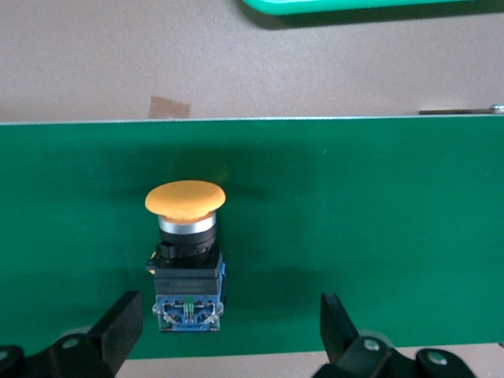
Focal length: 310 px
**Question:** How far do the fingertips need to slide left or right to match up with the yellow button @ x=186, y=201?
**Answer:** left by 22 mm

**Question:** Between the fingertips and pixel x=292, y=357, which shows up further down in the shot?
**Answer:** pixel x=292, y=357

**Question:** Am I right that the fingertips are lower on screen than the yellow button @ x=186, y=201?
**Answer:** yes

